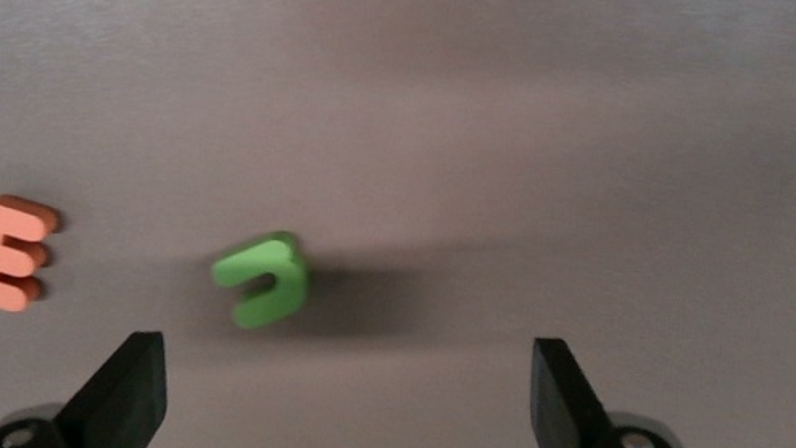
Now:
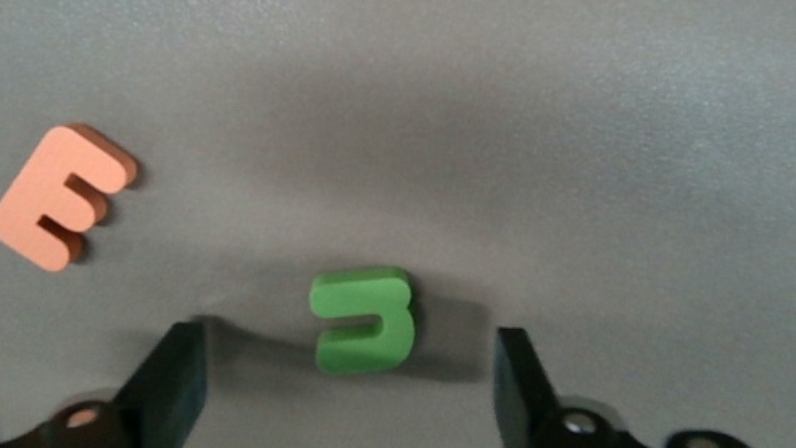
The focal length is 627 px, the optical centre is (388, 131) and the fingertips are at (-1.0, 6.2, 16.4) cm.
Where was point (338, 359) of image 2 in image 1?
[252, 315]
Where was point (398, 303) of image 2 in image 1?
[282, 259]
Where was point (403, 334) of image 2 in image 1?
[296, 282]
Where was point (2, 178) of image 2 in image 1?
out of view
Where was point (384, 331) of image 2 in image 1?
[280, 284]
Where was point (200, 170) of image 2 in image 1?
[107, 203]
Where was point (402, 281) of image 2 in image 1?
[280, 240]
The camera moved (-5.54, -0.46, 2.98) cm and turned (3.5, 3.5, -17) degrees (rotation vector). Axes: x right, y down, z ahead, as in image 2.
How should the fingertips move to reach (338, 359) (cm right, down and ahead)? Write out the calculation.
Same point in image 1: (252, 315)
Lens distortion: small
With the camera's turn undone = (252, 315) rotated by (-3.5, -3.5, 17) degrees = (153, 305)
Disparity in x = 153 − 338 = -185 px
Pixels from centre = 153 − 388 = -235 px
Depth = (focal length × move right − pixels from centre × move ahead) / disparity = (627 × (-5.54) − (-235) × 2.98) / (-185) = (-3473.58 − (-700.3)) / (-185) = -2773.28 / (-185) = 15.0 cm
Right of the camera = (x − centre x) × depth / focal length = (338 − 388) × 15.0 / 627 = -1.2 cm
Down from the camera = (y − centre y) × depth / focal length = (359 − 131) × 15.0 / 627 = 5.5 cm
Offset = (right, down, depth) − fingertips = (-1.2, 5.5, 15.0) − (-1.0, 6.2, 16.4) = (-0.2, -0.7, -1.4) cm
Would the fingertips close on that exact spot? yes
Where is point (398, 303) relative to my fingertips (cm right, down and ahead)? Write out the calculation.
Same point in image 1: (282, 259)
Lens distortion: small
With the camera's turn undone = (282, 259) rotated by (-3.5, -3.5, 17) degrees = (201, 257)
Disparity in x = 201 − 398 = -197 px
Pixels from centre = 201 − 388 = -187 px
Depth = (focal length × move right − pixels from centre × move ahead) / disparity = (627 × (-5.54) − (-187) × 2.98) / (-197) = (-3473.58 − (-557.26)) / (-197) = -2916.32 / (-197) = 14.8 cm
Right of the camera = (x − centre x) × depth / focal length = (398 − 388) × 14.8 / 627 = 0.2 cm
Down from the camera = (y − centre y) × depth / focal length = (303 − 131) × 14.8 / 627 = 4.1 cm
Offset = (right, down, depth) − fingertips = (0.2, 4.1, 14.8) − (-1.0, 6.2, 16.4) = (1.2, -2.1, -1.6) cm
Would the fingertips close on that exact spot? no
